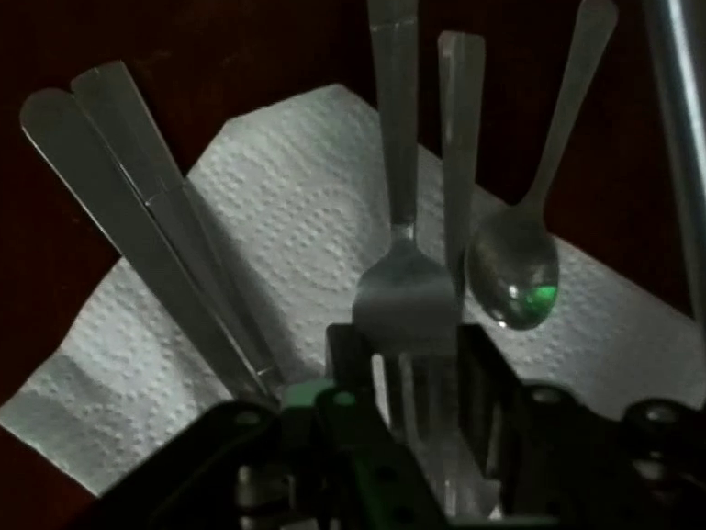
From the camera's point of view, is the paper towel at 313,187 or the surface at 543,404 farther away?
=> the paper towel at 313,187
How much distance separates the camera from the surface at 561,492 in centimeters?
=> roughly 10.1 cm
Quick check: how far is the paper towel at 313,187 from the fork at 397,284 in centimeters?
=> roughly 4.6 cm
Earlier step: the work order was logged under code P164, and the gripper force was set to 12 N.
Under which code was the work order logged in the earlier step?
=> P164
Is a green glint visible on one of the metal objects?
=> Yes, it is.
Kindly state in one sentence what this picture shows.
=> The picture shows a dark gripper positioned over metal cutlery arranged on a white paper towel.
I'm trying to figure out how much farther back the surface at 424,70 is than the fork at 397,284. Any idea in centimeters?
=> roughly 4.7 cm
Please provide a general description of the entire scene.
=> Several pieces of metal cutlery, including a fork and a spoon, rest on a textured white paper towel laid over a dark reddish-brown surface. The black fingers of a gripper extend into the view from the bottom, around the tines of the fork. The lighting is dim.
